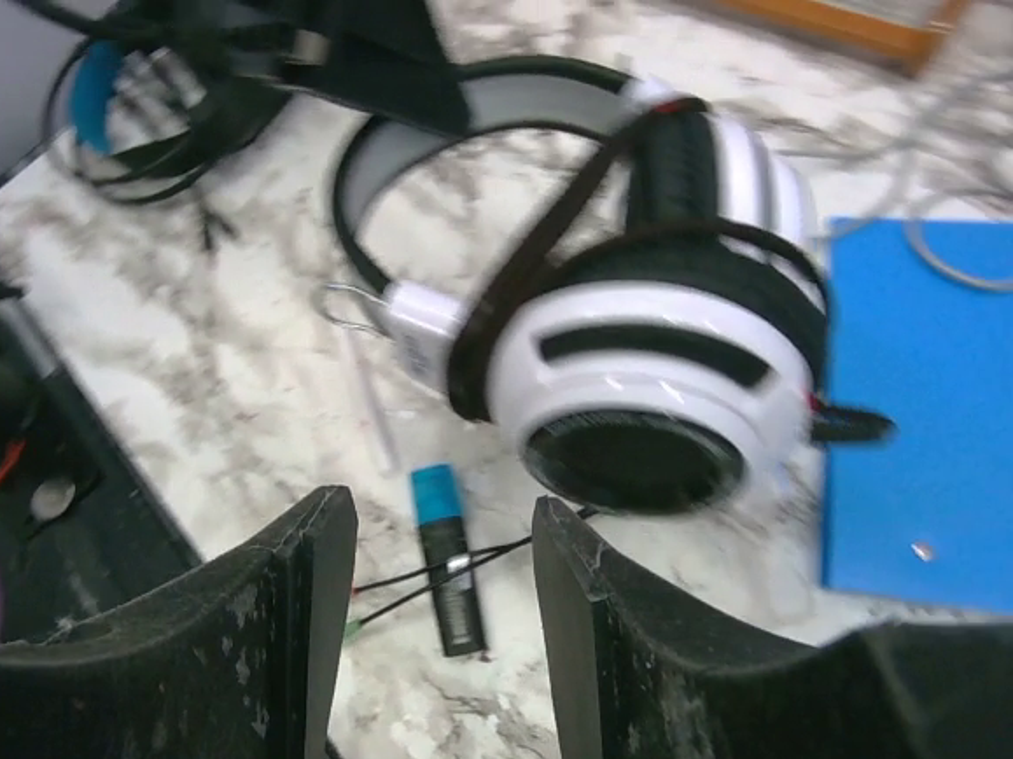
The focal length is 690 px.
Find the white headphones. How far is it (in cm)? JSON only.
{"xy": [649, 368], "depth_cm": 17.9}
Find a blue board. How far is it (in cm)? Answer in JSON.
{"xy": [921, 345], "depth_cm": 36.6}
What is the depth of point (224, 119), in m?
0.508
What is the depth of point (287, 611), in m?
0.111
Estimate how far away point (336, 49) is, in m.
0.244
